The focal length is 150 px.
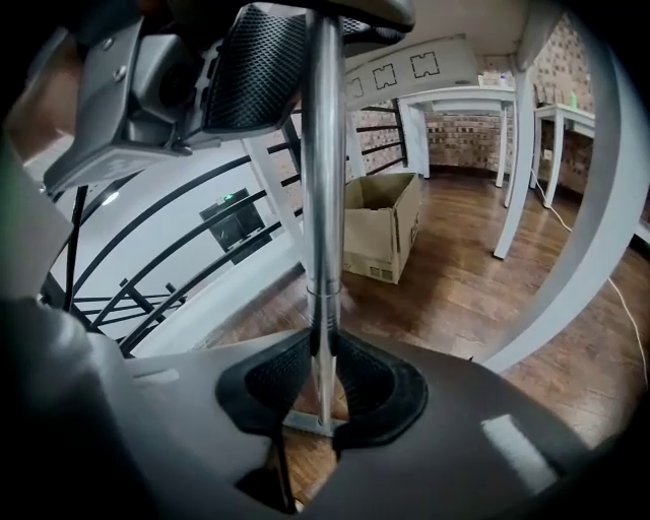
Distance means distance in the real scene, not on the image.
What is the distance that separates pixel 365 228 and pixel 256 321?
2.009 feet

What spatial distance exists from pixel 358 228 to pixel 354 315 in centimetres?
30.0

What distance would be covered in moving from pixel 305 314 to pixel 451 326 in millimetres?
521

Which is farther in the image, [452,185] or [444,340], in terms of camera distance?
[452,185]

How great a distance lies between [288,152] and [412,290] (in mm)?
892

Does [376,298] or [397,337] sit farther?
[376,298]

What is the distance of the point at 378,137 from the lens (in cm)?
162.8

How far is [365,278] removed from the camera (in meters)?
0.624

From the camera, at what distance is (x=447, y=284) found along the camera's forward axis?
18.66 inches

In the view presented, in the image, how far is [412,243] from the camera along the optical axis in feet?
2.227

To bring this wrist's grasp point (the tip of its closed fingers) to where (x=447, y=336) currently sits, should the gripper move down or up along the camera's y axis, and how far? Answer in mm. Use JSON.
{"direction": "down", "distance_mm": 180}

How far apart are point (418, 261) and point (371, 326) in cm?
35.1

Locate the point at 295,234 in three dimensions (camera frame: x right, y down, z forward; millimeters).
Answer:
(-131, -97, 631)

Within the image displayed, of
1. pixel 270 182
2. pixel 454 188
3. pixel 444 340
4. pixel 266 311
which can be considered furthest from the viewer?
pixel 454 188

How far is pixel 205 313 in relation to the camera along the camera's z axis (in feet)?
2.046

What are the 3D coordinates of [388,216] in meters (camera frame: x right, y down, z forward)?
(0.164, -0.107, 0.381)

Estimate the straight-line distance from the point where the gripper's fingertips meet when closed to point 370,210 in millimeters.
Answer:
371

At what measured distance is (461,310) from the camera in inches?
15.24

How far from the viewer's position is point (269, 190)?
49.7 centimetres

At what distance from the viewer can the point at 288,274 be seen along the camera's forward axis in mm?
807

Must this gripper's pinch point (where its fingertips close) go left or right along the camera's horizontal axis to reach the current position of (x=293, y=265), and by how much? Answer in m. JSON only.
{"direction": "left", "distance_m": 0.183}

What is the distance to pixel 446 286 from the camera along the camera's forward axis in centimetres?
47.1

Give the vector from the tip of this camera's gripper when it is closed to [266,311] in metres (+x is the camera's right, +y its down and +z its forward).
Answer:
(-0.273, 0.201, 0.565)

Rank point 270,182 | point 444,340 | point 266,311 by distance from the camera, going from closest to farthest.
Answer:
point 444,340 → point 270,182 → point 266,311

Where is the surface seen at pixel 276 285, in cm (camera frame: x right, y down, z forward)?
(-26.0, 15.1, 77.8)

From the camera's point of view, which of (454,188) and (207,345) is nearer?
(207,345)

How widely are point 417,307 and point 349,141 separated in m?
0.817
